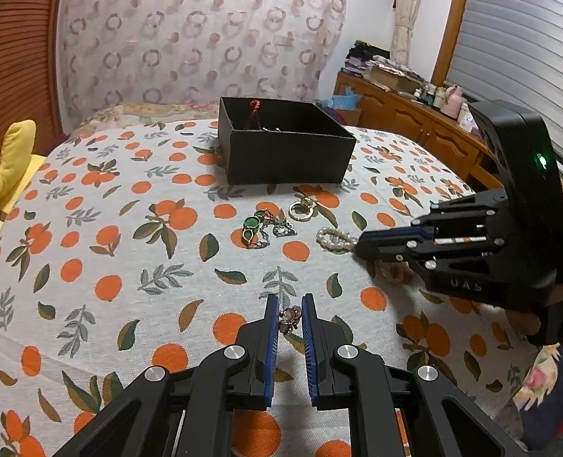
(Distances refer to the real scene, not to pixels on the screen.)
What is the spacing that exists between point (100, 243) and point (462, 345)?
0.290m

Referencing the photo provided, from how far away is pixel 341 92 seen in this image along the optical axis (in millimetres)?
2071

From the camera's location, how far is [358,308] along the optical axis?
16.5 centimetres

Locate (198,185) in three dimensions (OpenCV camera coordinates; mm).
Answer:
(-79, -41, 239)

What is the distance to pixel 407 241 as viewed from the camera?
17.0 cm

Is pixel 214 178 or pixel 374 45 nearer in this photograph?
pixel 214 178

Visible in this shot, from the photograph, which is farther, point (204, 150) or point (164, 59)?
point (164, 59)

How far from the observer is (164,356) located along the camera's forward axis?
0.389 feet

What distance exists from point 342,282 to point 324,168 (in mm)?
132

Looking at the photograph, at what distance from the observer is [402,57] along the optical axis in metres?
1.677

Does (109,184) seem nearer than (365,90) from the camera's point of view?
Yes

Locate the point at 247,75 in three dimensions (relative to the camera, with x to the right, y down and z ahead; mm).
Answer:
(-285, -1253, 1854)

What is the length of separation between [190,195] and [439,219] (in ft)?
0.697

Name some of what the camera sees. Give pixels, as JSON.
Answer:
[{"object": "gold ring", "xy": [301, 208]}, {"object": "silver chain", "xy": [280, 229]}]

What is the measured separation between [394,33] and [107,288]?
8.259 ft

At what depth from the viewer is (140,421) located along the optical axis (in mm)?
45

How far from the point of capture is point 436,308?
172mm

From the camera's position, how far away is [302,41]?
1.741m
